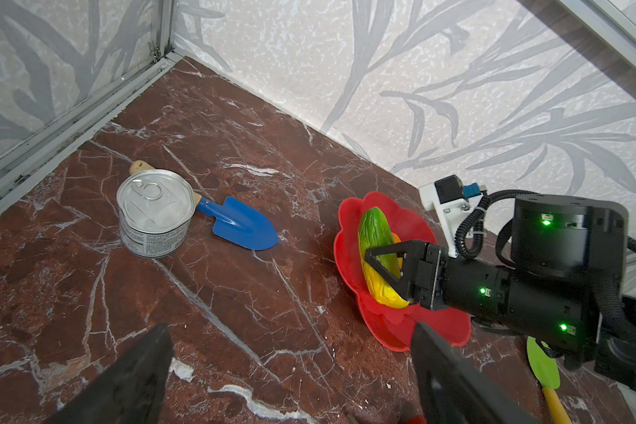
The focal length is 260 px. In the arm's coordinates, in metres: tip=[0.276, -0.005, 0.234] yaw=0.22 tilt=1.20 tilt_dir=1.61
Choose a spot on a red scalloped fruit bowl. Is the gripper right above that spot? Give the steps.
Red scalloped fruit bowl: pixel (392, 323)
Spot straight below the gripper: (185, 394)
Offset right in the image ≈ 0.279 m
Offset up in the image ≈ 0.085 m
Image right, in the arm's axes = (cos(yaw), sin(yaw)) = (cos(0.22), sin(0.22)) = (0.976, 0.218)
Image up, in the arm's axes = (-sin(yaw), cos(yaw)) = (-0.218, 0.976)
Move = offset right × image right + offset up × image up = 0.279 × (0.976, 0.218) + 0.085 × (-0.218, 0.976) = (0.254, 0.144) m
Goal = tip + move = (0.276, -0.005) + (0.254, 0.144) = (0.530, 0.139) m
Distance to move = √(0.254² + 0.144²) = 0.292 m
Lined up (within 0.02 m)? 0.292 ≥ 0.02, so no
